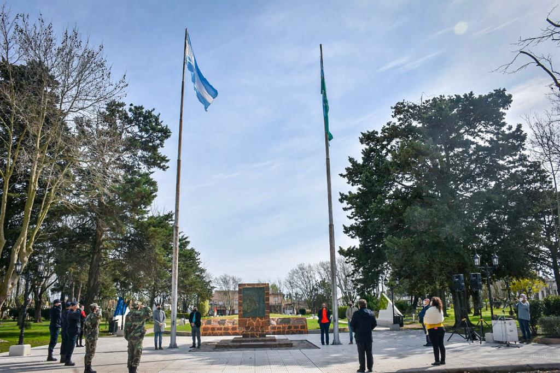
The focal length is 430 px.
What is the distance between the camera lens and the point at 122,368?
40.0ft

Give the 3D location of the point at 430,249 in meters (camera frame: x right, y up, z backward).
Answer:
(8.58, -3.58, -24.56)

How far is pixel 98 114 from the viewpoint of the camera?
2150cm

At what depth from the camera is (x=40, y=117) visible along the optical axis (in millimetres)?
19172

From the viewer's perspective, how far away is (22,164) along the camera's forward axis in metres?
20.2

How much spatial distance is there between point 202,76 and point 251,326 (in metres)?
11.6

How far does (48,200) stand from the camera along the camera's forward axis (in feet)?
75.4

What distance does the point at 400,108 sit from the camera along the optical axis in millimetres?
31359

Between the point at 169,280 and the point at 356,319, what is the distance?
3930 cm

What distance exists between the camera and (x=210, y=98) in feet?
63.4

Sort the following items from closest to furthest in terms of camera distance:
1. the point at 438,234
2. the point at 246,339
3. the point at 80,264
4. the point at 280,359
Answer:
the point at 280,359
the point at 246,339
the point at 438,234
the point at 80,264

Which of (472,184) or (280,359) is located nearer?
(280,359)

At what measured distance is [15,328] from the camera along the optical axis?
37688mm

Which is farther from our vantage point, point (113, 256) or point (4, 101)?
point (113, 256)

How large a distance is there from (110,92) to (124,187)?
8599 mm

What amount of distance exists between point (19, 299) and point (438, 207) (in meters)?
59.9

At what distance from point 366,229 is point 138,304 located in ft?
73.8

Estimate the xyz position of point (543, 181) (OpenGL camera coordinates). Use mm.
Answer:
(16945, 317, -27766)

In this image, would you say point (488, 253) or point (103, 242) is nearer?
point (488, 253)

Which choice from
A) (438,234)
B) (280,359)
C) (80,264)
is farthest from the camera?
(80,264)

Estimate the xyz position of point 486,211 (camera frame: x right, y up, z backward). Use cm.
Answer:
(1213, -148, -2536)

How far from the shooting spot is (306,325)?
2639 cm

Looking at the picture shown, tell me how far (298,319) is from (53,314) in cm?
1552
